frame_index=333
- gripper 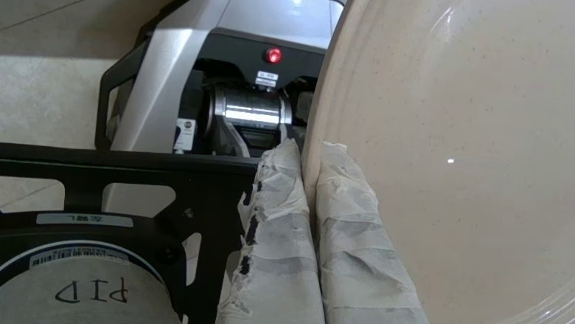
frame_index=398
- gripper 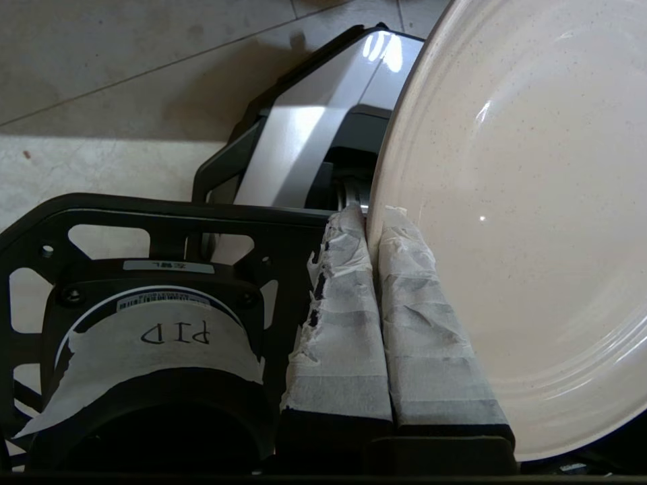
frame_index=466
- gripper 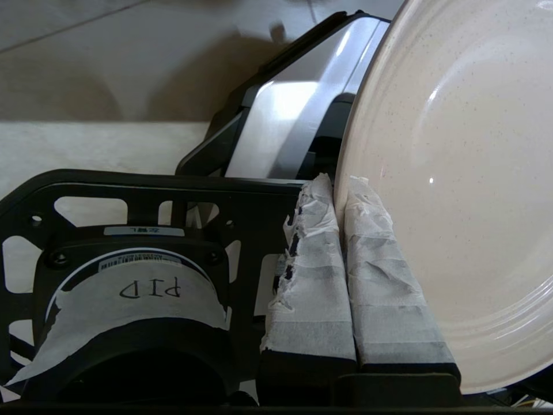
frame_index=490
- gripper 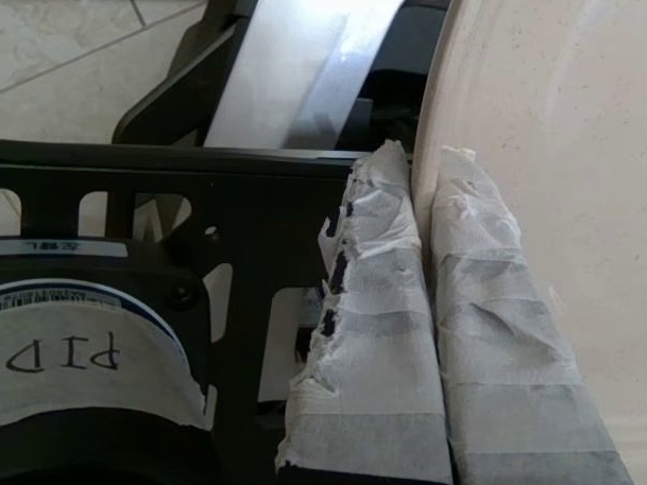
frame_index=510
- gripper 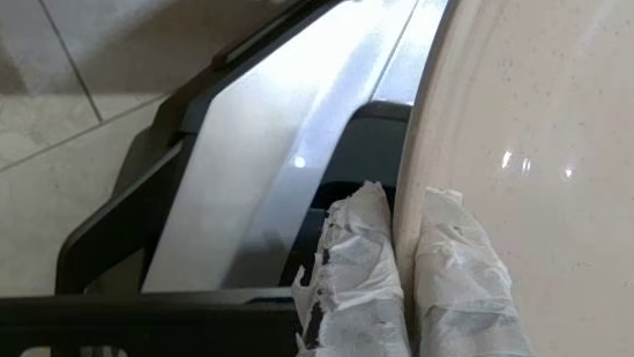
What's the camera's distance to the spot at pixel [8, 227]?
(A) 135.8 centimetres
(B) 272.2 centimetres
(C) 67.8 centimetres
C

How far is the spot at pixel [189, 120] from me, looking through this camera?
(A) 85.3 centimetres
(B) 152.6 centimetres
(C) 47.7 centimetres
C

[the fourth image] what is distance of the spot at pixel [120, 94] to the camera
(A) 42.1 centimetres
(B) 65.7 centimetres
B

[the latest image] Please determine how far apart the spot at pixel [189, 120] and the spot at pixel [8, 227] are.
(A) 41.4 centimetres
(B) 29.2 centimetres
B

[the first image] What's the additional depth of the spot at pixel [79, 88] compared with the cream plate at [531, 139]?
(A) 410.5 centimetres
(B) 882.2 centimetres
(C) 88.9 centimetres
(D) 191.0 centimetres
C

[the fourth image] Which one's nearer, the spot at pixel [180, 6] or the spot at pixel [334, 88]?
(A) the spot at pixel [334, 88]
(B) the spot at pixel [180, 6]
A

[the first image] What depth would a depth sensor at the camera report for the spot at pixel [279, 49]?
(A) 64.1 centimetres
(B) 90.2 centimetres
B

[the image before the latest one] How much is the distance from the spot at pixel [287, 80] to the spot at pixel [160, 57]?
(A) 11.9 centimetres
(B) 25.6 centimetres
B

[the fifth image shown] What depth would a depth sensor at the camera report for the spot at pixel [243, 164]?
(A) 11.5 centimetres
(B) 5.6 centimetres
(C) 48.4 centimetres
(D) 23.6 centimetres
C

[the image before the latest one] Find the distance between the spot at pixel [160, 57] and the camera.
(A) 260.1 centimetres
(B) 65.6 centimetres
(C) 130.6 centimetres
B

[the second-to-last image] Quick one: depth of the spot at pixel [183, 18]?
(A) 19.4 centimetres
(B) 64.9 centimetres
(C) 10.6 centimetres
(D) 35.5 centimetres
B

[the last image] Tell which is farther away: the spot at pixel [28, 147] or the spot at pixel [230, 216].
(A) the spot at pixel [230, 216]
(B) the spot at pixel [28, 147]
B

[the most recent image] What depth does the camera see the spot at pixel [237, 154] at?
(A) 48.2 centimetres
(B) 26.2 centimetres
A

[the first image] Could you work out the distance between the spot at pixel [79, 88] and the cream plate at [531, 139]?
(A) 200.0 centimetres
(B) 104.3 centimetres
B

